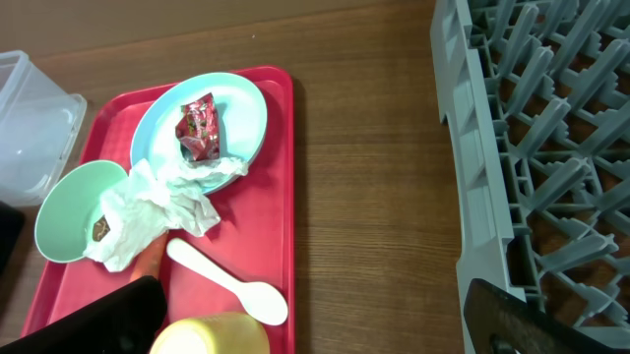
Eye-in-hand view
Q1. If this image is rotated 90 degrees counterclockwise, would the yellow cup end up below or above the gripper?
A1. below

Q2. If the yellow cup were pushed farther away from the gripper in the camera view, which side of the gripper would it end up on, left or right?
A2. left

